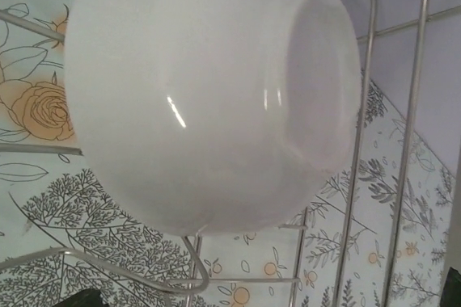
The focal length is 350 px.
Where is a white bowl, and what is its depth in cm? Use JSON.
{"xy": [206, 107], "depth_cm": 8.8}
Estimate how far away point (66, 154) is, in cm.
16.3
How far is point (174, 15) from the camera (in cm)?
8.5
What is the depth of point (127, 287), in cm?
17.8
